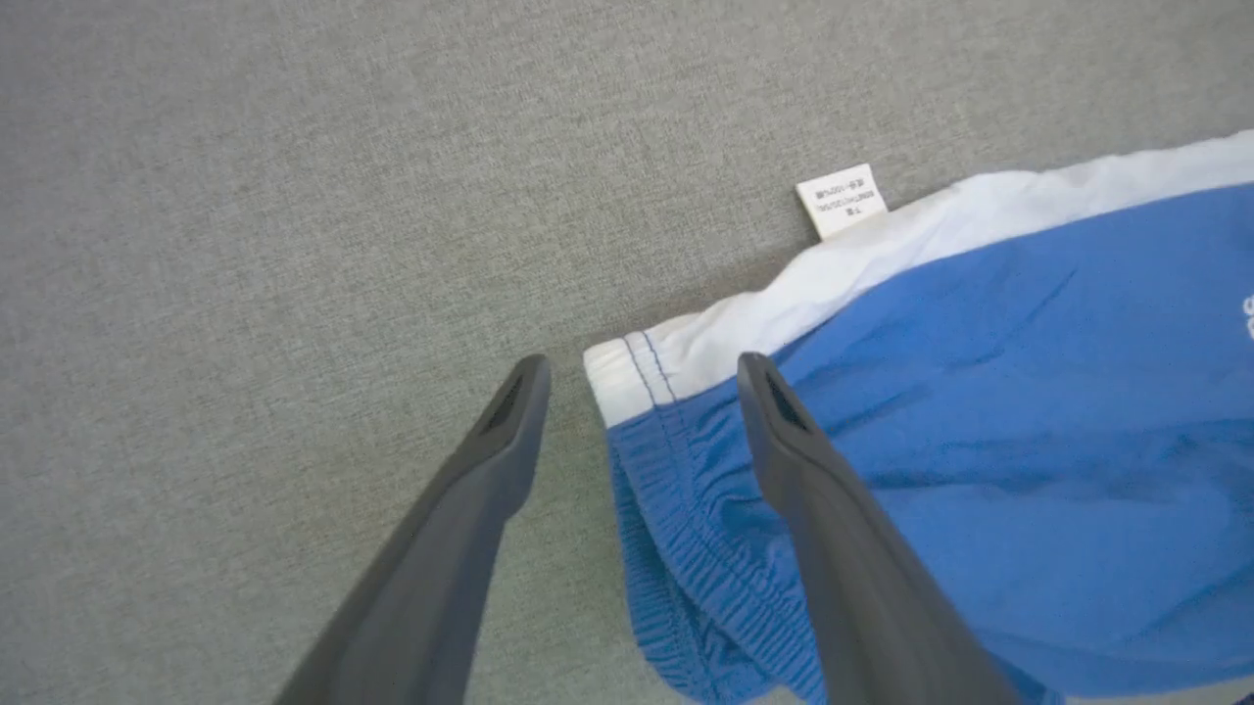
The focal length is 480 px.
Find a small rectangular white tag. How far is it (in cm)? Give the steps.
Location: (843, 201)
Edges: (808, 213), (875, 182)
Apparent size = sqrt((875 - 808)^2 + (213 - 182)^2) = 74 px
Real size ≈ 2.4 cm
Distance = focal length * real size / apparent size = 480 * 2.4 / 74 = 15.6 cm
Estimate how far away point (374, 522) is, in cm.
14.5
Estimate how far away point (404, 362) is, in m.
0.14
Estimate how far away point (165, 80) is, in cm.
14.4
